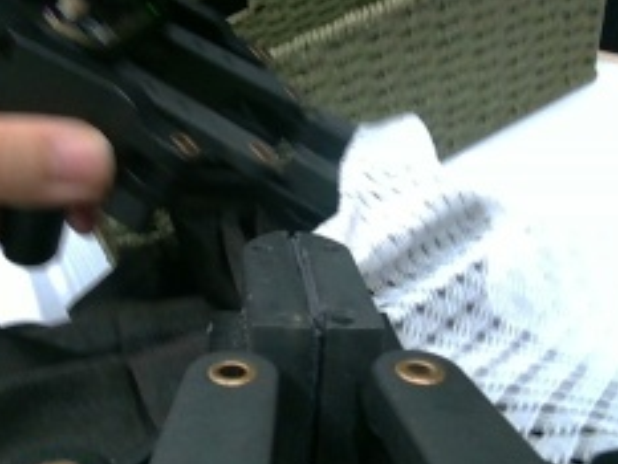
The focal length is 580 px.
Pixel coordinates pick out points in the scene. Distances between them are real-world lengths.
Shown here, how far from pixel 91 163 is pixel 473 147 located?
327mm

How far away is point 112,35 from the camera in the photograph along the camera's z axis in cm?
14.7

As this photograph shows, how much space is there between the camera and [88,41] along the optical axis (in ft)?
0.463

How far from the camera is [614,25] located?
1.505 m

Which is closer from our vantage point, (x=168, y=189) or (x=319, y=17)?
(x=168, y=189)

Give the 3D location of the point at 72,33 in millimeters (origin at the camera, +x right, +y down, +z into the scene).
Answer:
(-59, -50, 140)

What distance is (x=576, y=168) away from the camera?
377 millimetres

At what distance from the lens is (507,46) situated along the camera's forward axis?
1.301 ft

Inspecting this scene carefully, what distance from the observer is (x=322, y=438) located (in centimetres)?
8.0

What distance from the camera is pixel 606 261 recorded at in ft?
1.009

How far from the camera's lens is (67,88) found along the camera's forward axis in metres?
0.138

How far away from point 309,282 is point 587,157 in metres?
0.341

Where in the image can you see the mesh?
(608, 261)

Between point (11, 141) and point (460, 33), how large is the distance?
0.304 m

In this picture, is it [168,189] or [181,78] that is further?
[181,78]

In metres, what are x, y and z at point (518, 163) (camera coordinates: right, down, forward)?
(0.134, -0.045, 0.394)

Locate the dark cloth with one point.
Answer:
[38,393]

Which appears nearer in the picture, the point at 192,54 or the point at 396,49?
the point at 192,54
